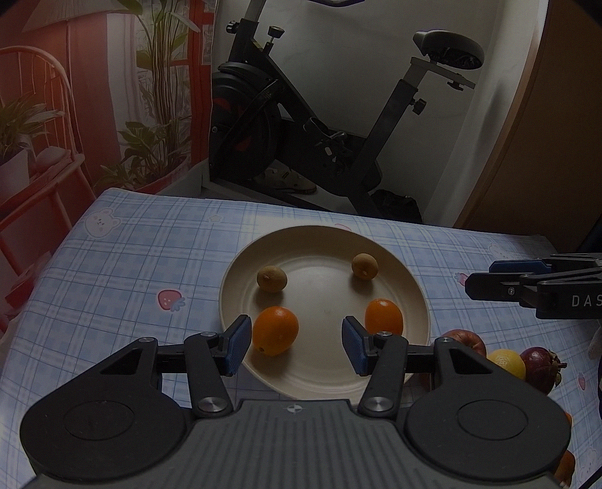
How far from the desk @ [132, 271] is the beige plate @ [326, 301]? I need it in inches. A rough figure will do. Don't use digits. Eight inches
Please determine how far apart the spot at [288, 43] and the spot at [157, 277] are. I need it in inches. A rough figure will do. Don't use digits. Forty-six inches
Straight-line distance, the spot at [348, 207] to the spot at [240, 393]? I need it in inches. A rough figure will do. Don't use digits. Forty-two inches
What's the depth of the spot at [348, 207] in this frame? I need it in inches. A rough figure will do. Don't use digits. Forty-six inches
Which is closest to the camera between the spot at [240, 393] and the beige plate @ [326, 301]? The spot at [240, 393]
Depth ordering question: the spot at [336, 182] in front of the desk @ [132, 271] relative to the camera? No
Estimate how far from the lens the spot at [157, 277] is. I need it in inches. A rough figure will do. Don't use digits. Eleven inches
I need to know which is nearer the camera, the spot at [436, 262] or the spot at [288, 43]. The spot at [436, 262]
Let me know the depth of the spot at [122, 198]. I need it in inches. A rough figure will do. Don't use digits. Fourteen inches
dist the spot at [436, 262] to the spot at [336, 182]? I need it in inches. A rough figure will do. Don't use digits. Twenty-eight inches
